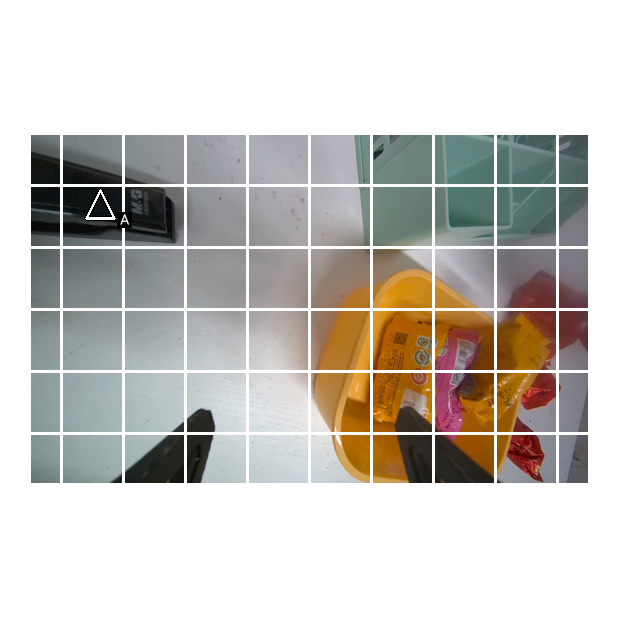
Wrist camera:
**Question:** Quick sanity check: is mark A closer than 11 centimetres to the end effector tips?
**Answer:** No.

